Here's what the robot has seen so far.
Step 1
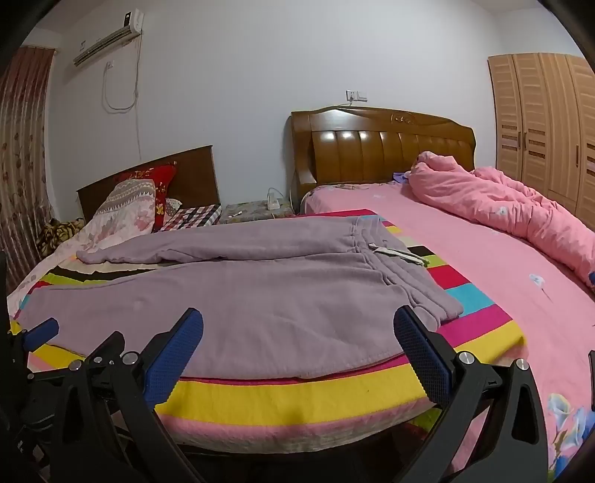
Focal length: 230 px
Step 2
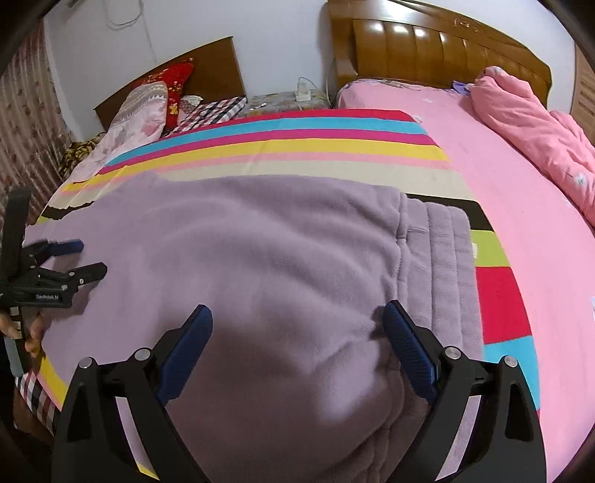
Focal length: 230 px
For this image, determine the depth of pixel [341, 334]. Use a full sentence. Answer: The camera depth at pixel [341, 334] is 4.3 in.
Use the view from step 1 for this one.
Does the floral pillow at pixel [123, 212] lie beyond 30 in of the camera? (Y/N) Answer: Y.
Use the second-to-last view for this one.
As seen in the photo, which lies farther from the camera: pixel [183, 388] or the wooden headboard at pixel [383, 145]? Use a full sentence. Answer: Depth comparison of pixel [183, 388] and the wooden headboard at pixel [383, 145]: the farther is the wooden headboard at pixel [383, 145].
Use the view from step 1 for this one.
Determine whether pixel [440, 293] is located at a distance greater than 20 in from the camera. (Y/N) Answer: N.
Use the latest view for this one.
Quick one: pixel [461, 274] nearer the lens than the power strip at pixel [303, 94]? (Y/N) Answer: Y.
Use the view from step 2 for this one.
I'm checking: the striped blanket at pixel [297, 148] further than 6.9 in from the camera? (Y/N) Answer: Y.
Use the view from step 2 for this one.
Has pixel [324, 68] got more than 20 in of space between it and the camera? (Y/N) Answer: Y.
